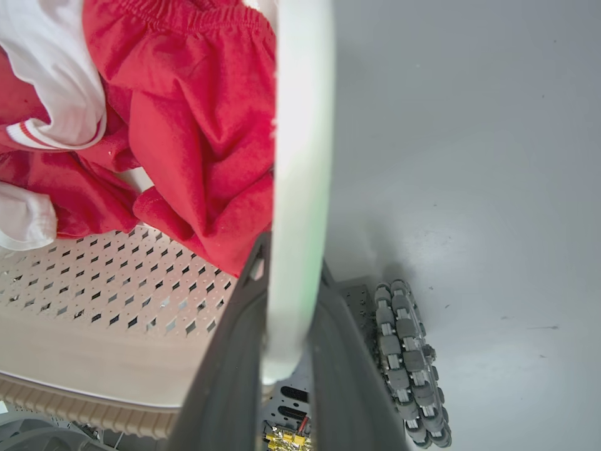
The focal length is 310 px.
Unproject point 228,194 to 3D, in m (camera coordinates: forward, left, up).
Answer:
(0.199, 0.047, 0.020)

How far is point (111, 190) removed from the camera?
24.6 cm

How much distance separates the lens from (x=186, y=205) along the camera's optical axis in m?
0.189

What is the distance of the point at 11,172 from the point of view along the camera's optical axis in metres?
0.225

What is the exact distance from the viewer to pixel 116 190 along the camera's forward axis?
24.8 centimetres

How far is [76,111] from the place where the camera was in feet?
0.637

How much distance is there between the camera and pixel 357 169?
1.294ft

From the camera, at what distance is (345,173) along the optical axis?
15.63 inches

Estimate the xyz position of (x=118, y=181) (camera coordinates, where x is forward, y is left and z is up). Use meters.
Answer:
(0.245, 0.150, 0.036)

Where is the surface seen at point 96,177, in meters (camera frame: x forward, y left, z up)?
(0.241, 0.167, 0.039)

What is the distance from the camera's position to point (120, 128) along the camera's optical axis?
8.70 inches

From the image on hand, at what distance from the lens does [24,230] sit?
0.214 metres
